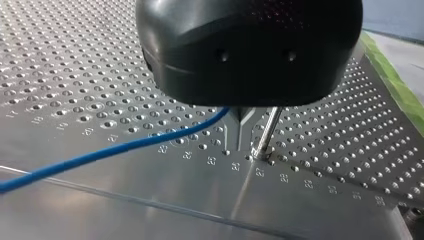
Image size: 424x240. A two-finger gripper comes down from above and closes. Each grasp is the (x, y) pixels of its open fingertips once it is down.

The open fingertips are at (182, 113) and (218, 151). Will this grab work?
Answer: Yes

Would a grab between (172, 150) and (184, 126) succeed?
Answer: No

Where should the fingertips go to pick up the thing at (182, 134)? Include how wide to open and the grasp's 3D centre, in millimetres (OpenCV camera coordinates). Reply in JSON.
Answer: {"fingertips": [[171, 127], [189, 147]], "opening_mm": 29, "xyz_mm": [-30, 7, 255]}

